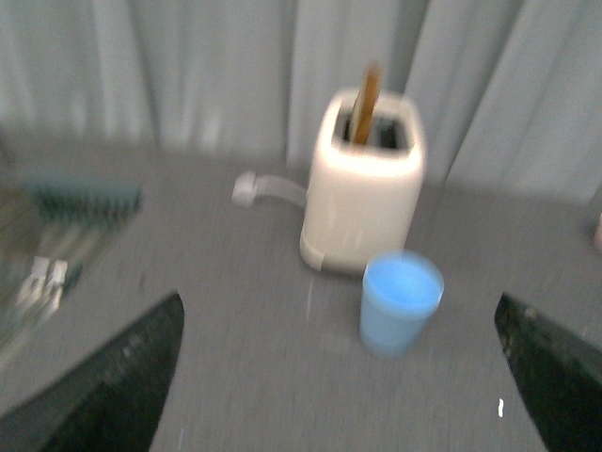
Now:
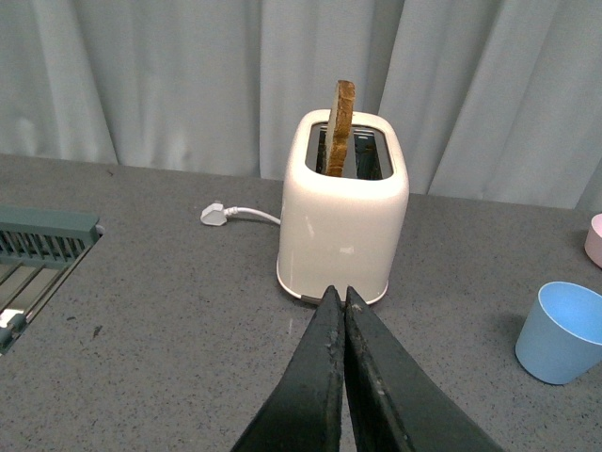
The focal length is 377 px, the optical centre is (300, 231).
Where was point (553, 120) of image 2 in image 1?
[572, 113]
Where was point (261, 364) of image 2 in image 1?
[284, 319]
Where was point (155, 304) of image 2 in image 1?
[192, 264]
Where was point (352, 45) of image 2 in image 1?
[380, 36]
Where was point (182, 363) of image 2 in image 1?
[215, 312]
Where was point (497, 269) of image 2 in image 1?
[506, 252]
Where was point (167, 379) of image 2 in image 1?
[203, 325]
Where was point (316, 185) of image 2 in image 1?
[340, 162]
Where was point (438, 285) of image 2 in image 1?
[448, 263]
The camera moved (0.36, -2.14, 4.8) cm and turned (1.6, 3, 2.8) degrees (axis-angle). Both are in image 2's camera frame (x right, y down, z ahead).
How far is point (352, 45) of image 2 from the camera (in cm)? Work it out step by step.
In image 1: (380, 36)
Lens distortion: small
Corrected for the turn = (380, 36) rotated by (-1.6, -3, -2.8) degrees = (350, 48)
Shift in y = 48 − 45 = 3 px, too small to triangulate
Depth by eye ≈ 54.4 cm
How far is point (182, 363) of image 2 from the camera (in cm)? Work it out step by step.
In image 1: (215, 312)
Lens distortion: small
Corrected for the turn = (215, 312) rotated by (-1.6, -3, -2.8) degrees = (198, 329)
Shift in y = 329 − 363 = -34 px
Pixels from centre = 329 − 231 = 98 px
Depth = (focal length × move down − pixels from centre × move ahead) / shift = (377 × (-2.14) − 98 × 4.8) / (-34) = (-806.78 − 470.4) / (-34) = -1277.18 / (-34) = 37.6 cm
